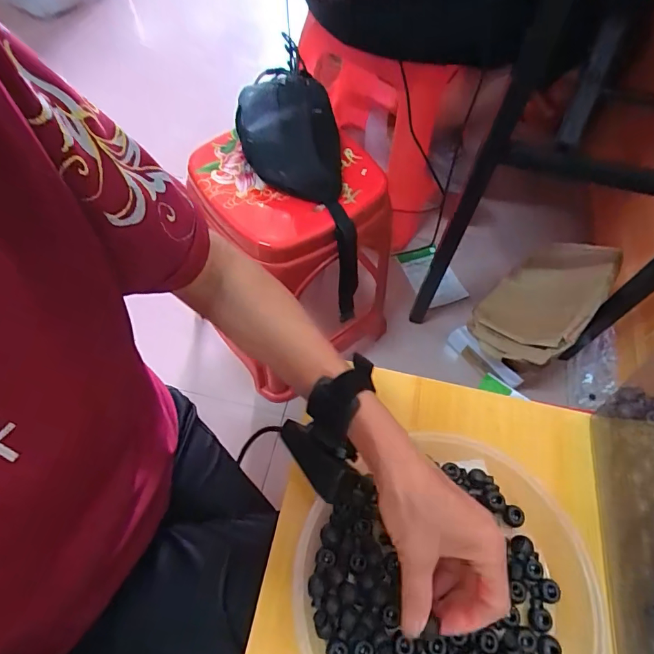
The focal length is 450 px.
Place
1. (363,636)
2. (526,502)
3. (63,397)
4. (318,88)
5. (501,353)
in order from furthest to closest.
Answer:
(501,353) → (318,88) → (526,502) → (363,636) → (63,397)

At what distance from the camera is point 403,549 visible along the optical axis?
285mm

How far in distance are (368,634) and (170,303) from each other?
73.4cm

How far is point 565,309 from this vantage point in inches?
37.92

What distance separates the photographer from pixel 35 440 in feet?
0.813

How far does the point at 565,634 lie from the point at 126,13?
6.258 ft

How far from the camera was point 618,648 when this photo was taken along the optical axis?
1.157 feet

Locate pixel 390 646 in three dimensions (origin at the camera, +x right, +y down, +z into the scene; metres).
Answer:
(0.048, 0.244, 0.346)

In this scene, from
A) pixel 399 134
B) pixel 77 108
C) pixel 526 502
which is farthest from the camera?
pixel 399 134

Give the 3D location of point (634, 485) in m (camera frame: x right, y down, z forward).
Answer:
(0.245, 0.126, 0.360)

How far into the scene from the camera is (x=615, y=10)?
618 millimetres

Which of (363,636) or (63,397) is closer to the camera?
(63,397)

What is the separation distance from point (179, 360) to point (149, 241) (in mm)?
688

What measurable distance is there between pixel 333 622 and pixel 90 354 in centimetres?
26.8

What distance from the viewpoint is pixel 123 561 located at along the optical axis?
0.398 m

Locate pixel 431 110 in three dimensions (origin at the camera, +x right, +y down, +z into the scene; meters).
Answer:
(0.208, -0.431, 0.901)

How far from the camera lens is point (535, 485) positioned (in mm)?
386

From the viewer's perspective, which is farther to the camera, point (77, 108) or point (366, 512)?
point (366, 512)

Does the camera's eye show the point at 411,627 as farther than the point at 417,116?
No

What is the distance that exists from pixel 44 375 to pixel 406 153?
3.284 ft

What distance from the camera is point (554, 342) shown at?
824 mm

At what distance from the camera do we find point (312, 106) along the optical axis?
64.8 centimetres

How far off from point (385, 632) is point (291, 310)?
26.0 centimetres
